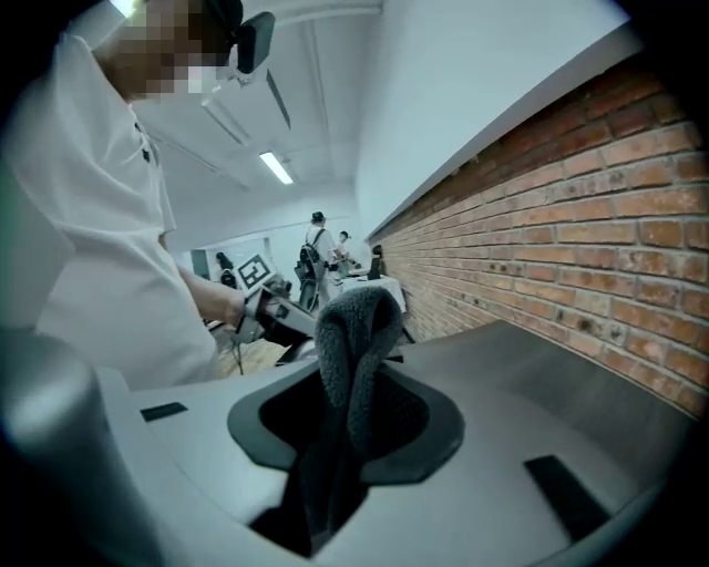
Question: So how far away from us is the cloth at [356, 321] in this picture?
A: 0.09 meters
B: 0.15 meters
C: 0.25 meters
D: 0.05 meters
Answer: A

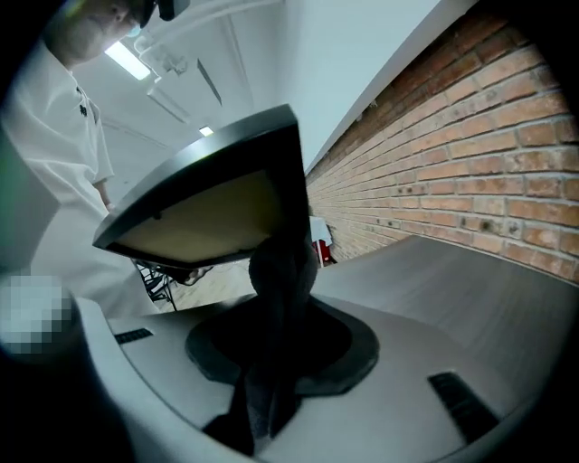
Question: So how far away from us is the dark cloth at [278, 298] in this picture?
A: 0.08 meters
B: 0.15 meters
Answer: A

